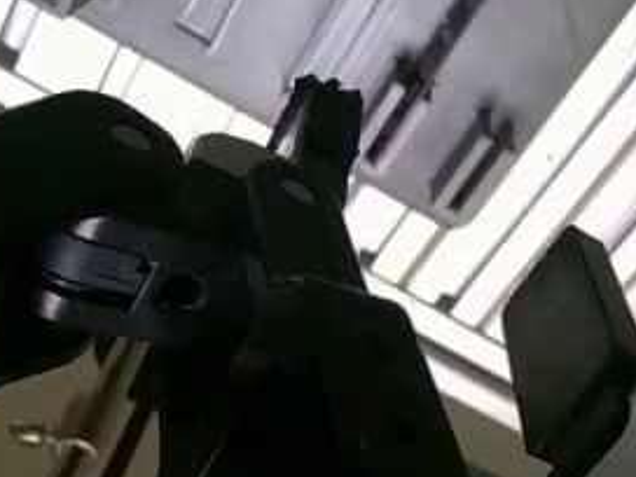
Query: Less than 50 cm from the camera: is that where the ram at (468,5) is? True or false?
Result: true
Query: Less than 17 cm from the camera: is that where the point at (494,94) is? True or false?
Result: false
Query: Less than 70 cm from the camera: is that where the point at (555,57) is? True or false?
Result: true
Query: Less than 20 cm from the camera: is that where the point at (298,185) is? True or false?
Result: true
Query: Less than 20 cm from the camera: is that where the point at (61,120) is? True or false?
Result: true
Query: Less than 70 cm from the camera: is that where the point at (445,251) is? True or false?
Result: true
